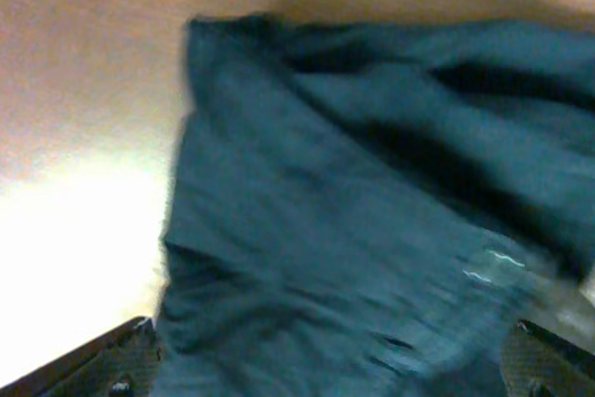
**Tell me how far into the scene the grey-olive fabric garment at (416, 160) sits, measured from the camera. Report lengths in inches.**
8.0

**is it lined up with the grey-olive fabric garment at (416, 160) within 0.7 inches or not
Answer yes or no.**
No.

